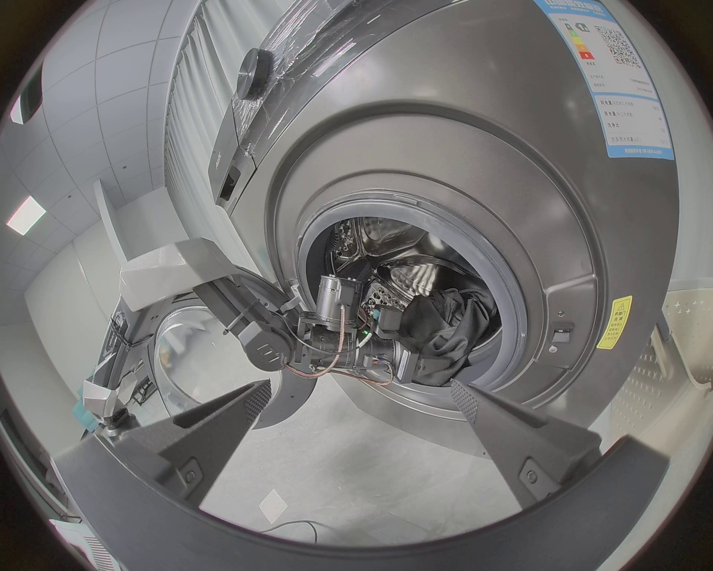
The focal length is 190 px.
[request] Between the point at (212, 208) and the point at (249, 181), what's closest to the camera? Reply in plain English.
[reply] The point at (249, 181), it seems.
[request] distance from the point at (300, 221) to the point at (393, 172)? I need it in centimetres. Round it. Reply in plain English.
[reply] 15 centimeters
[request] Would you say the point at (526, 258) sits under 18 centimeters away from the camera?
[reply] yes
